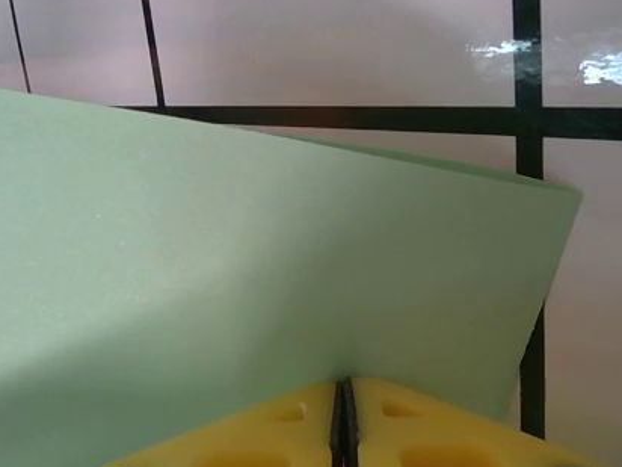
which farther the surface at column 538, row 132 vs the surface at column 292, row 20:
The surface at column 292, row 20
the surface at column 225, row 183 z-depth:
8 centimetres
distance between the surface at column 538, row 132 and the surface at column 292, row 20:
5 centimetres
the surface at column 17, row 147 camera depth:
8 centimetres
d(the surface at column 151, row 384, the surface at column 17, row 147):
4 centimetres
